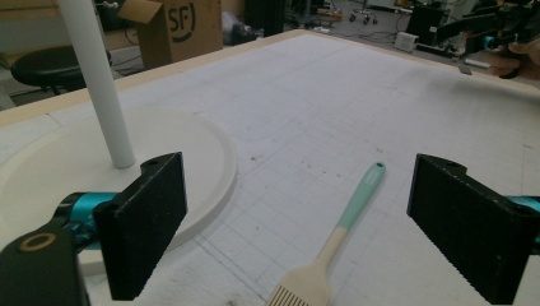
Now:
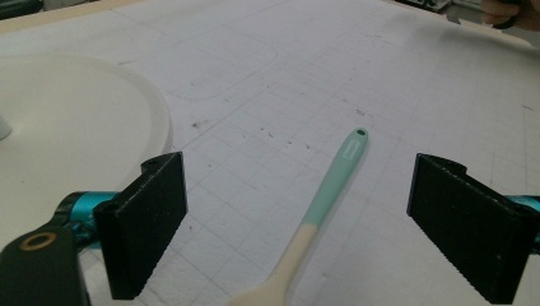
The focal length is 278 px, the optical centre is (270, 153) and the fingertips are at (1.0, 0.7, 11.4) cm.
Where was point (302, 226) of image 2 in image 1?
[336, 229]
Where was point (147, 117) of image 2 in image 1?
[220, 153]
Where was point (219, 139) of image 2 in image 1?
[271, 169]
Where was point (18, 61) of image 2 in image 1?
[129, 113]
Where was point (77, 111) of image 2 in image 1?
[172, 147]
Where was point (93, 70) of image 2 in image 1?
[178, 119]
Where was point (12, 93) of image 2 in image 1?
[130, 135]
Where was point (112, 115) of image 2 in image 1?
[196, 151]
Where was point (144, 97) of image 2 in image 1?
[216, 138]
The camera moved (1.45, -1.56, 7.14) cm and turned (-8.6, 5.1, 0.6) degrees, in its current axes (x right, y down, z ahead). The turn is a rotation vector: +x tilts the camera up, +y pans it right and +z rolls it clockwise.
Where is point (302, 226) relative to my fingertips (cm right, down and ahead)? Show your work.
In image 1: (336, 229)
Lens distortion: small
Without the rotation = (336, 229) rotated by (8.6, -5.1, -0.6) degrees = (309, 184)
Disparity in y = 184 − 226 = -42 px
Pixels from centre = 184 − 153 = 31 px
Depth = (focal length × move down − pixels from centre × move ahead) / disparity = (278 × (-1.56) − 31 × 7.14) / (-42) = (-433.68 − 221.34) / (-42) = -655.02 / (-42) = 15.6 cm
Right of the camera = (x − centre x) × depth / focal length = (302 − 270) × 15.6 / 278 = 1.8 cm
Down from the camera = (y − centre y) × depth / focal length = (226 − 153) × 15.6 / 278 = 4.1 cm
From the fingertips = (right, down, depth) − fingertips = (1.8, 4.1, 15.6) − (1.0, 0.7, 11.4) = (0.8, 3.4, 4.2) cm
Is that point where the fingertips would close? no
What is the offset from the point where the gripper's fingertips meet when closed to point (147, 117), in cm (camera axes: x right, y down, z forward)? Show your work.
In image 1: (220, 153)
Lens distortion: small
Without the rotation = (220, 153) rotated by (8.6, -5.1, -0.6) degrees = (193, 111)
Disparity in x = 193 − 147 = 46 px
Pixels from centre = 193 − 270 = -77 px
Depth = (focal length × move right − pixels from centre × move ahead) / disparity = (278 × 1.45 − (-77) × 7.14) / 46 = (403.1 − (-549.78)) / 46 = 952.88 / 46 = 20.7 cm
Right of the camera ≈ -9.3 cm
Down from the camera ≈ -2.6 cm
From the fingertips = (right, down, depth) − fingertips = (-9.3, -2.6, 20.7) − (1.0, 0.7, 11.4) = (-10.3, -3.3, 9.3) cm
Is that point where the fingertips would close? no
